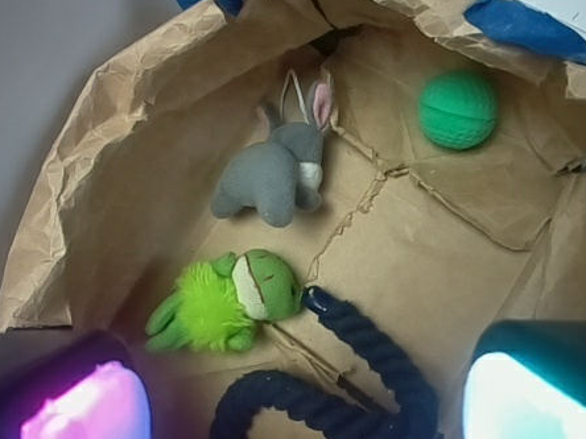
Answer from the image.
> Passing an item from the spot of the grey plush rabbit to the spot of the green ball, which image direction does it move: right or left?
right
> If columns are counted from the image's left edge, is the grey plush rabbit's column number minus the green ball's negative or positive?
negative
> Which of the lime-green fuzzy frog toy or the green ball would a wiper moving downward from the image's top border reach sooner?
the green ball
> Turn the image upside down: which of the grey plush rabbit or the lime-green fuzzy frog toy would now appear higher?
the lime-green fuzzy frog toy
